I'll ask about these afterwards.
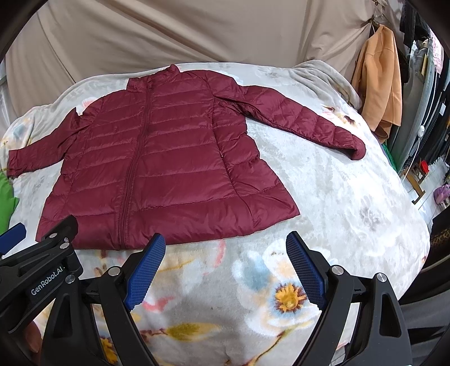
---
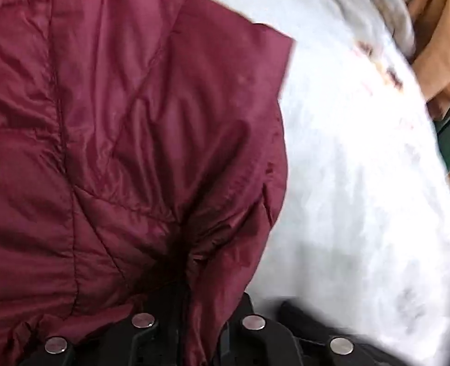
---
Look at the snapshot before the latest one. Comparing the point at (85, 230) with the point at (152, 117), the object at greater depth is the point at (152, 117).
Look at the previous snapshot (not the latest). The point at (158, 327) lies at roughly 16.7 cm from the camera.
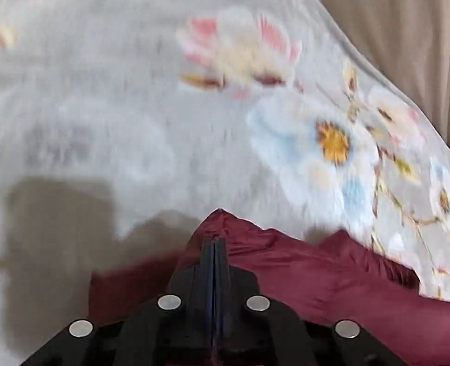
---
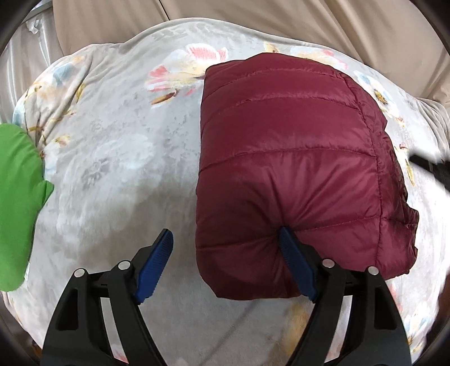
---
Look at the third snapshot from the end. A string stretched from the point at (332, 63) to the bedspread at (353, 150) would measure 13.5 cm.
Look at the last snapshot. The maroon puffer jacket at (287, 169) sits 11.5 cm from the camera.
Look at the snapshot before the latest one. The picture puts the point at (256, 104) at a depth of 35.8 cm.
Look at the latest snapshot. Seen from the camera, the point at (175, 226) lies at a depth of 19.1 cm.
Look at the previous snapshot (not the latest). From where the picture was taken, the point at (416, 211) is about 42.4 cm away.
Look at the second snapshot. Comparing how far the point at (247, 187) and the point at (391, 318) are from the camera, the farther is the point at (391, 318).
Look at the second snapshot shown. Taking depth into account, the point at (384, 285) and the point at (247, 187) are 24.3 cm apart.
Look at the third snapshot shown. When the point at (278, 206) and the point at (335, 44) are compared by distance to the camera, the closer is the point at (278, 206).
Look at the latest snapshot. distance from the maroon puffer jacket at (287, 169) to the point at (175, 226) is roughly 13.9 cm
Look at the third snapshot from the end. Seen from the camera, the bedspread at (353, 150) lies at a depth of 29.5 cm.
